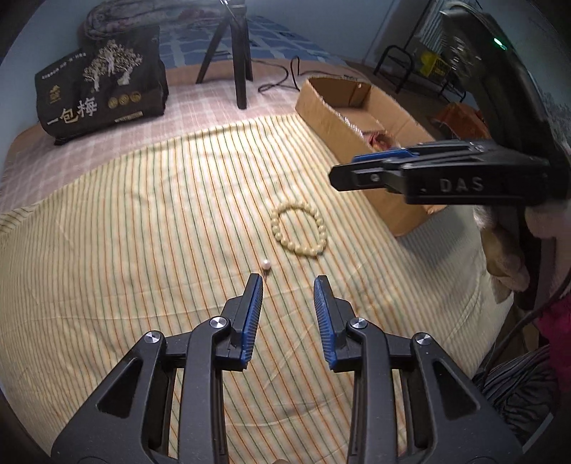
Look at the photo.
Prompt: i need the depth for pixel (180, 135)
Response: 24.9 centimeters

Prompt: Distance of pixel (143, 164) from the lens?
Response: 21.6 centimeters

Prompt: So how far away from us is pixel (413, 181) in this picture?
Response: 8.3 centimeters

